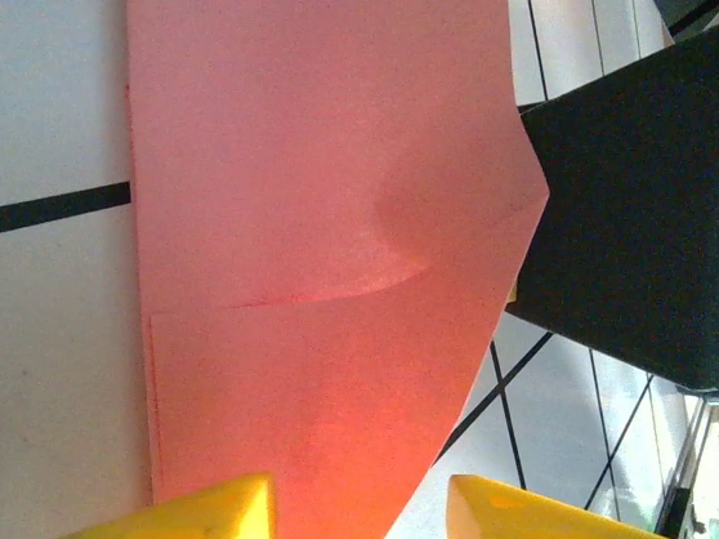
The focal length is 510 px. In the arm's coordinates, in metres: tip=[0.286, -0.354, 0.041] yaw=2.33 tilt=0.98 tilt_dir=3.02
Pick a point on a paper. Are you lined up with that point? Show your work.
Paper: at (282, 213)
Spot straight below the gripper: (264, 475)
Gap right in the picture ≈ 0.003 m
Gap up in the picture ≈ 0.059 m
Picture right, in the arm's axes = (cos(yaw), sin(yaw)) = (cos(2.33), sin(2.33)) = (-0.688, 0.725)
Picture up, in the arm's axes = (-sin(yaw), cos(yaw)) = (-0.725, -0.688)
Move = gap right × picture right + gap up × picture up = 0.003 × (-0.688, 0.725) + 0.059 × (-0.725, -0.688) = (-0.045, -0.038) m
Goal = tip + move = (0.286, -0.354) + (-0.045, -0.038) = (0.241, -0.392) m
Length of the move = √((-0.045)² + (-0.038)²) = 0.059 m
Lined up (within 0.02 m)? 0.059 ≥ 0.02, so no
